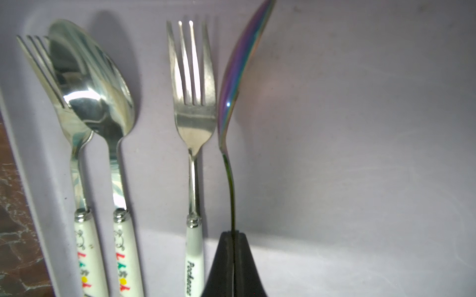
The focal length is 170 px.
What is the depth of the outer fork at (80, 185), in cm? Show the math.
True span ≈ 15.7 cm
Edge pixels: (43, 44), (107, 284)
Span in pixels = √((107 − 43)² + (284 − 44)²) = 248 px
Depth = focal length × true span / span in pixels = 170 × 15.7 / 248 = 10.8 cm
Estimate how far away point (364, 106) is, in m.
0.080
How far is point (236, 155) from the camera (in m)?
0.094
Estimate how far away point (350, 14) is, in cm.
7.2
